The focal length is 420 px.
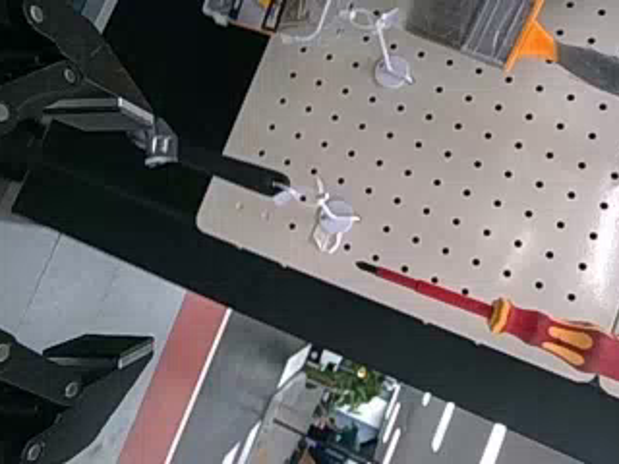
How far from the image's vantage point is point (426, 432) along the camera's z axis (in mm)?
4600

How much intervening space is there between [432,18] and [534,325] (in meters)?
0.235

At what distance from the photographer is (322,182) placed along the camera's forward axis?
0.413 meters

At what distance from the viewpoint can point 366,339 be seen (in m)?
0.429

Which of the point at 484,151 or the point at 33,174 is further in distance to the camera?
the point at 33,174

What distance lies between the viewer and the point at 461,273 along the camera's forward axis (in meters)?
0.377

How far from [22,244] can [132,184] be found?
4.146 ft

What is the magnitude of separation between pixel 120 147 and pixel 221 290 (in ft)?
0.672

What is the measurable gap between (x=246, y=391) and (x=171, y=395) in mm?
1847

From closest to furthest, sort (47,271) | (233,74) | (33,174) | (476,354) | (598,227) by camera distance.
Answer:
(598,227) → (476,354) → (233,74) → (33,174) → (47,271)

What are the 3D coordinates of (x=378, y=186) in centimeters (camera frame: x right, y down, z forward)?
(6.7, -4.4, 40.1)

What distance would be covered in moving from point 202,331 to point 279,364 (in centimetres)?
257.7

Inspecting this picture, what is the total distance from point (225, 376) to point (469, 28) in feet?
13.567

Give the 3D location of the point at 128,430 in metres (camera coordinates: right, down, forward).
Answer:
(-1.126, 1.242, 2.692)

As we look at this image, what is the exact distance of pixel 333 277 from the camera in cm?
40.2

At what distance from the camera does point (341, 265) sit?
1.318 ft

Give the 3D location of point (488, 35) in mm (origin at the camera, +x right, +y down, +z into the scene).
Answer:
(132, -145, 300)

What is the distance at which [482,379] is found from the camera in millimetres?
399

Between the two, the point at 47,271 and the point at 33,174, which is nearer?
the point at 33,174

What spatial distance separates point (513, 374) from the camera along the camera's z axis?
39.2 centimetres

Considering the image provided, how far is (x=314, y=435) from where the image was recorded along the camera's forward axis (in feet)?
19.032

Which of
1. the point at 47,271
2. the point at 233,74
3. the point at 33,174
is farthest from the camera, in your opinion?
the point at 47,271

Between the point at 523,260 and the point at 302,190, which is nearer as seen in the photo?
the point at 523,260
